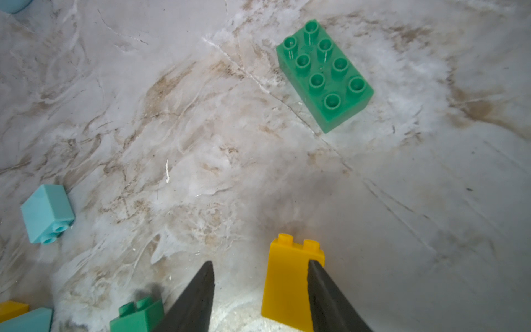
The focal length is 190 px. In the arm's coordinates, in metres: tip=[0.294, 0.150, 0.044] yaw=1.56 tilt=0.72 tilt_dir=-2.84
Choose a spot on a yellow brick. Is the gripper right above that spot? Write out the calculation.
Yellow brick: at (284, 302)
Spot straight below the gripper: (270, 262)
Offset right in the image ≈ 0.008 m
Offset up in the image ≈ -0.019 m
Image right, in the arm's axes = (cos(yaw), sin(yaw)) = (cos(1.56), sin(1.56)) = (0.011, 1.000)
Image up, in the arm's axes = (-sin(yaw), cos(yaw)) = (-1.000, 0.011)
Move = offset right · image right + offset up · image up = 0.008 · (0.011, 1.000) + (-0.019) · (-1.000, 0.011) = (0.019, 0.008) m
Target = tip + move = (0.294, 0.150) + (0.019, 0.008) = (0.313, 0.158) m
Length of the move = √(0.019² + 0.008²) = 0.021 m
Lined up (within 0.02 m)? 0.021 ≥ 0.02, so no
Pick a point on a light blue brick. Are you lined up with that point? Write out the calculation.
Light blue brick: at (47, 209)
Spot straight below the gripper: (270, 262)
Offset right in the image ≈ -0.200 m
Offset up in the image ≈ 0.028 m
Image right, in the arm's axes = (cos(yaw), sin(yaw)) = (cos(1.56), sin(1.56)) = (0.011, 1.000)
Image up, in the arm's axes = (-sin(yaw), cos(yaw)) = (-1.000, 0.011)
Move = offset right · image right + offset up · image up = -0.200 · (0.011, 1.000) + 0.028 · (-1.000, 0.011) = (-0.030, -0.200) m
Target = tip + move = (0.294, 0.150) + (-0.030, -0.200) = (0.264, -0.050) m
Length of the move = √((-0.030)² + (-0.200)²) = 0.202 m
Lined up (within 0.02 m)? 0.202 ≥ 0.02, so no
